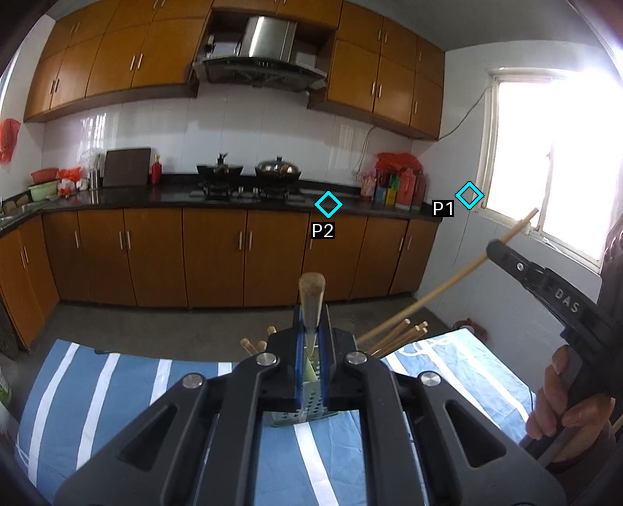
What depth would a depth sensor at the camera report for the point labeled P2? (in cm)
152

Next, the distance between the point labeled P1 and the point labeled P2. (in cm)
109

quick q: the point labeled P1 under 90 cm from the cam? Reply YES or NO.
NO.

